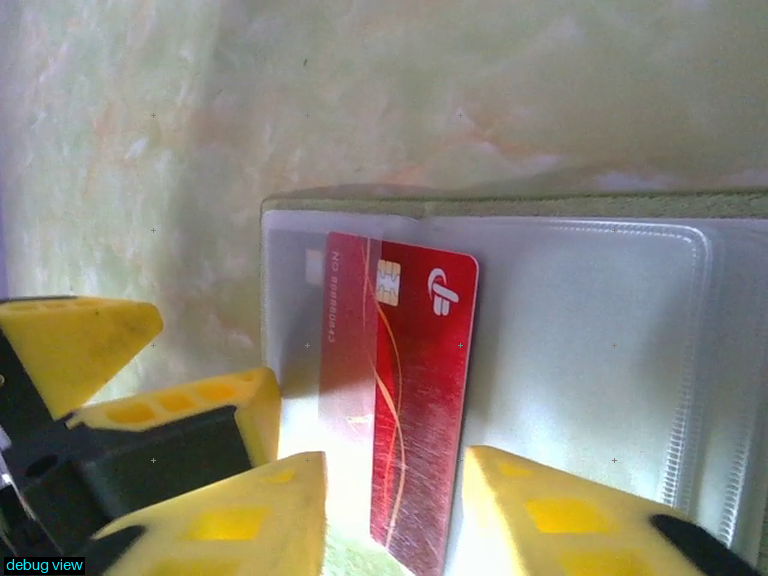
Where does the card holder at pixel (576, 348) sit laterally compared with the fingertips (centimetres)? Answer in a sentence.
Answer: I need to move sideways to line up with the card holder at pixel (576, 348), and the move is 4.0 centimeters right.
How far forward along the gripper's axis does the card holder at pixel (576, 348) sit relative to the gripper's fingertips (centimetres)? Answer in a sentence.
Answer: Projected onto the approach axis, the distance from the fingertips to the card holder at pixel (576, 348) comes to 1.8 centimeters.
